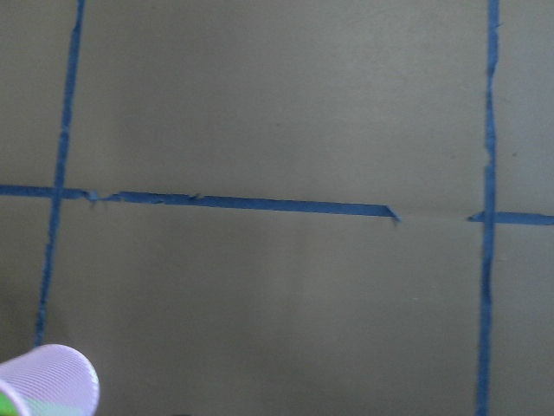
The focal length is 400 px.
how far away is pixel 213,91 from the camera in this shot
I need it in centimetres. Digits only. 38.2
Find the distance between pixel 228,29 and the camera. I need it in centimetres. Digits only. 38.7
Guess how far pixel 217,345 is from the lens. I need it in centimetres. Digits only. 35.8
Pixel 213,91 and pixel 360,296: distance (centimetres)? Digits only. 23.5
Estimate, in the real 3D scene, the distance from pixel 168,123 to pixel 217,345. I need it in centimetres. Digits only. 21.0
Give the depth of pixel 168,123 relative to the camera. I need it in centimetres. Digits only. 38.0
